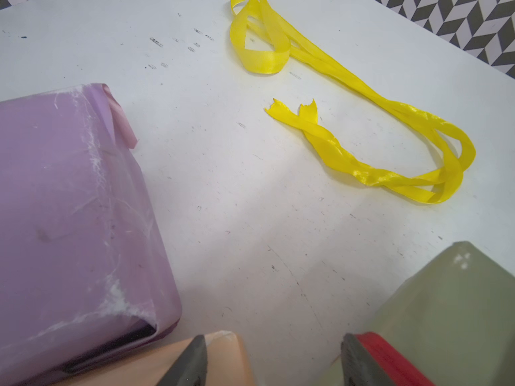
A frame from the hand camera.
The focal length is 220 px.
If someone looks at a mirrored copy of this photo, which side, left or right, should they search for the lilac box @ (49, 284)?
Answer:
Right
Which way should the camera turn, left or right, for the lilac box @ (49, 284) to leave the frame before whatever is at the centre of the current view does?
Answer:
Right
